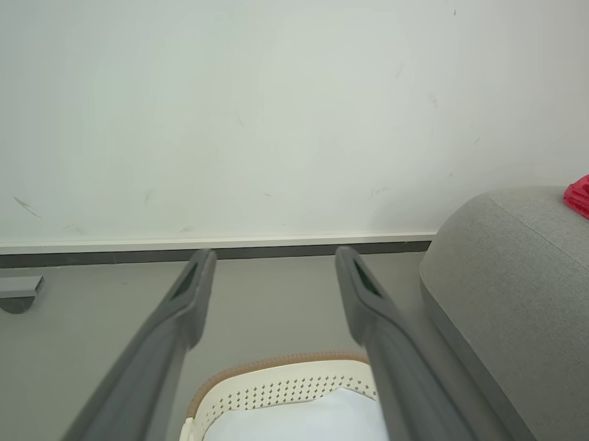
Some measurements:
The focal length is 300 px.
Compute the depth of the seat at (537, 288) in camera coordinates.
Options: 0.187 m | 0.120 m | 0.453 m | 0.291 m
0.453 m

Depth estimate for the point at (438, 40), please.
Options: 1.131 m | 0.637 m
0.637 m

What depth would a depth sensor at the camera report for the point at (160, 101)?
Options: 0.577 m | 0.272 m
0.577 m

